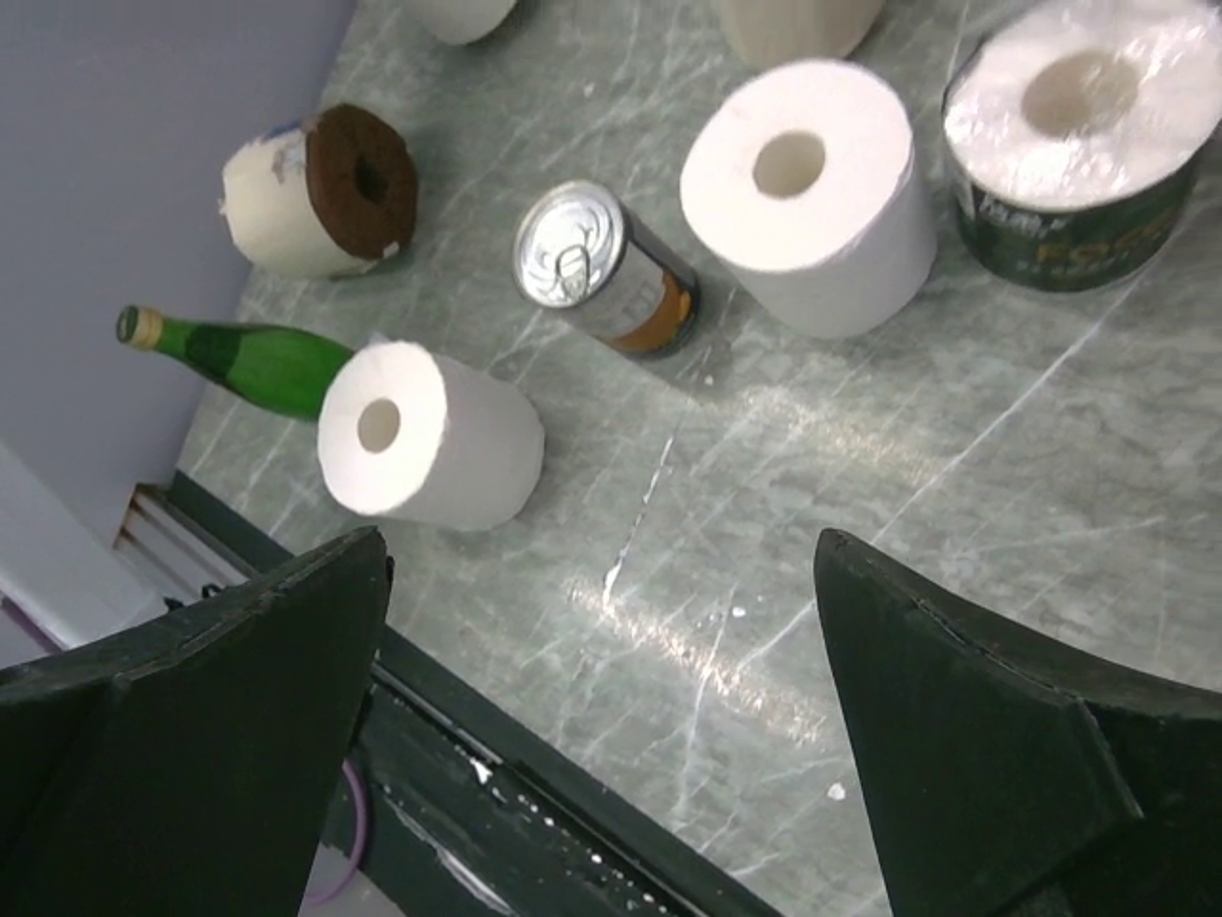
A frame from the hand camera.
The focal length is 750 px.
Is the small metal can located at x=587, y=258 more than 5 inches wide? (yes/no)
Answer: No
For the black-printed roll located at x=1079, y=115 to reach the brown lid located at x=358, y=161, which depth direction relative to the camera is needed: farther or closer?
Answer: Farther
If the brown lid located at x=358, y=161 stays put, which way does the small metal can located at x=587, y=258 go to reach it, right or left?
Answer: Left
